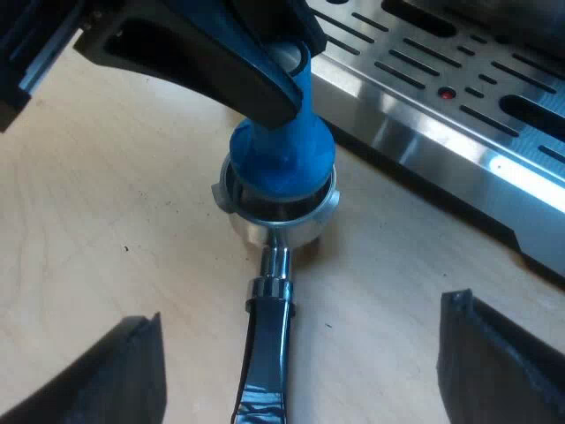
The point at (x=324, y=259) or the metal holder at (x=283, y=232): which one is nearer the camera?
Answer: Should be the metal holder at (x=283, y=232).
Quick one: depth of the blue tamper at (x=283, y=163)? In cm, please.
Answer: Somewhere near 24.3 centimeters.
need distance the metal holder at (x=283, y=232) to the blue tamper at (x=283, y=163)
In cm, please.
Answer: Roughly 4.2 centimeters in a straight line.
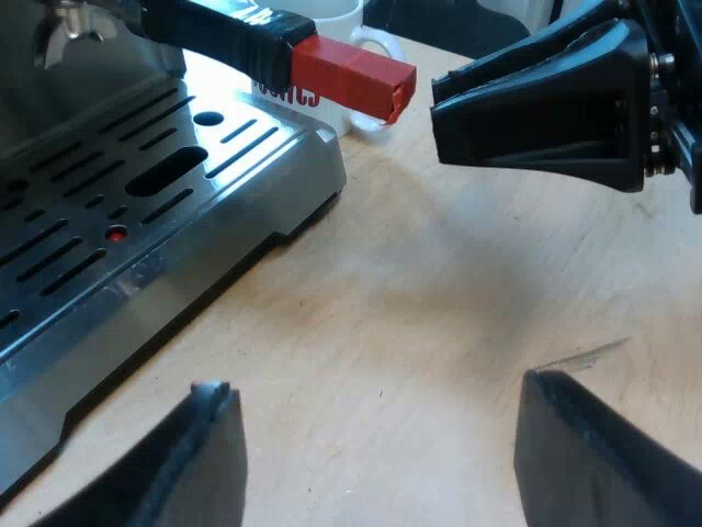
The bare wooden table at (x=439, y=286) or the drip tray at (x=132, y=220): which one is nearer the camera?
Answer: Should be the drip tray.
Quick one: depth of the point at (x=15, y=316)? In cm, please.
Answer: Somewhere near 28.5 centimeters.
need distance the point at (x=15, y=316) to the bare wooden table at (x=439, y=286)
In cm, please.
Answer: Roughly 22.5 centimeters in a straight line.
